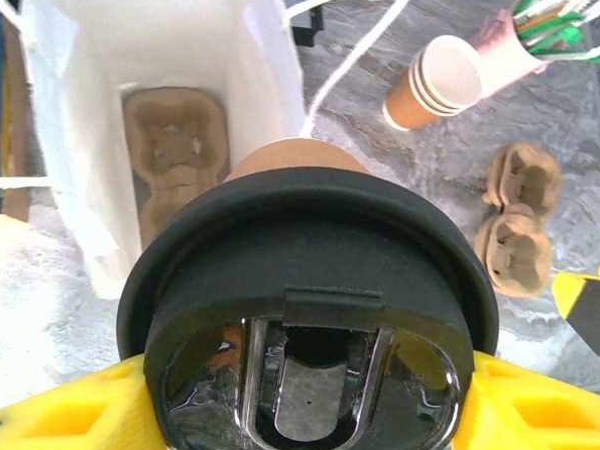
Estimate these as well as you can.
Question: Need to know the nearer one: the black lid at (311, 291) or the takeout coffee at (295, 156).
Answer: The black lid

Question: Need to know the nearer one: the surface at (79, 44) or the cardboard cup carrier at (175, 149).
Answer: The surface at (79, 44)

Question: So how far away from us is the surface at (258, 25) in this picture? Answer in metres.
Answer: 0.264 m

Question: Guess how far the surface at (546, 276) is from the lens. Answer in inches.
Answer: 21.0 in

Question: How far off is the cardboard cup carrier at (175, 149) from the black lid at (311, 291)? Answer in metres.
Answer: 0.439 m

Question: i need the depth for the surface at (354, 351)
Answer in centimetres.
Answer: 7.4 cm

